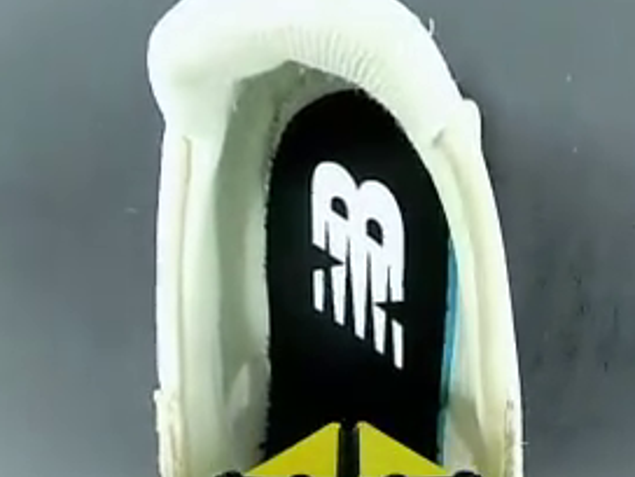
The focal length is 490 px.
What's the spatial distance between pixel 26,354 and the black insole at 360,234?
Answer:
17.9 centimetres.
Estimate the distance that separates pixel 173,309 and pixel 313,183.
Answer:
5.6 centimetres.
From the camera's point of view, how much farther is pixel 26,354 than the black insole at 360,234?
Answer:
7.0 centimetres.
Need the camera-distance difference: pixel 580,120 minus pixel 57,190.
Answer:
-3.2 centimetres.
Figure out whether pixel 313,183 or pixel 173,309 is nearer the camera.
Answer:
Pixel 173,309.
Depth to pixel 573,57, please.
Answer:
16.1 centimetres.
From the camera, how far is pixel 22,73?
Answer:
19.3 centimetres.
